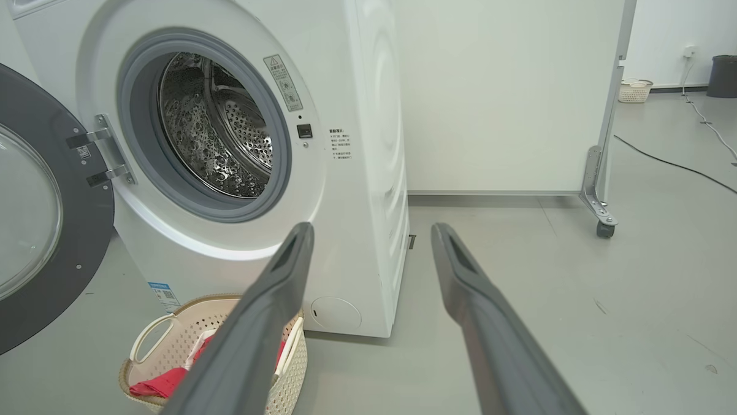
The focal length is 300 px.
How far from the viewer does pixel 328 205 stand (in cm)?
50.3

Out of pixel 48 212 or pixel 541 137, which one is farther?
pixel 541 137

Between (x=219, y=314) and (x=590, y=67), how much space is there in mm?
1170

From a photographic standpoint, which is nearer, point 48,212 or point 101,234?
point 48,212

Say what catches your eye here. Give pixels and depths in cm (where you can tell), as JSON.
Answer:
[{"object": "small basket", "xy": [634, 89], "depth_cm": 244.4}, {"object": "castor", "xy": [605, 229], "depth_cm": 89.7}, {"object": "white wheeled partition", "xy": [507, 88], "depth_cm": 94.3}, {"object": "dark bin", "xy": [728, 75]}]

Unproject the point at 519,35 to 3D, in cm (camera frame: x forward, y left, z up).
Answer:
(87.6, -42.0, 48.2)

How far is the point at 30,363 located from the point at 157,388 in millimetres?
649

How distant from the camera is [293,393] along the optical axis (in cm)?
51.2

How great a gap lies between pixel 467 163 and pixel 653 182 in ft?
2.61

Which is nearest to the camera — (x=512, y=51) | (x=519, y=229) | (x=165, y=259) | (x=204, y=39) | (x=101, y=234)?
(x=204, y=39)

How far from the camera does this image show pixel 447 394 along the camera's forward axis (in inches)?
21.22

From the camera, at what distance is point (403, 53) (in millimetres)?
960

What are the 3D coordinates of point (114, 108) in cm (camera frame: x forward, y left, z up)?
(52.5, 46.2, 18.0)

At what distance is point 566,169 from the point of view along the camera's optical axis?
101.0cm

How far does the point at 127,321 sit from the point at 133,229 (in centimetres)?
36.9

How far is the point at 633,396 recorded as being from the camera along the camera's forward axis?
49.6 cm

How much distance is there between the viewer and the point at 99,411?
56.4cm

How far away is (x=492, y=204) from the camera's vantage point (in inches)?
46.82
